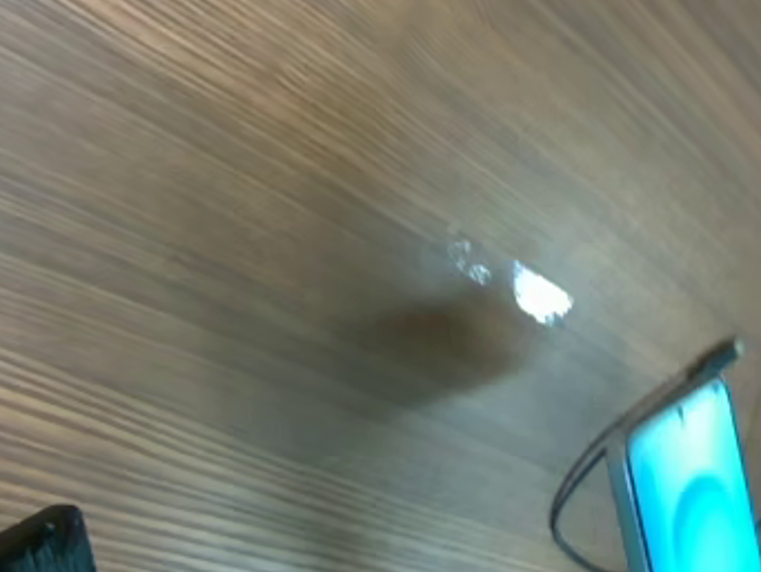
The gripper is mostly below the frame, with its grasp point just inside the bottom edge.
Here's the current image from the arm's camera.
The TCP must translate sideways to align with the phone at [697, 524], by 8 centimeters right.
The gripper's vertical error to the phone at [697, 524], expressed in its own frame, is 10 centimeters down.
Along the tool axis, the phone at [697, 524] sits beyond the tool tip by 10 centimeters.
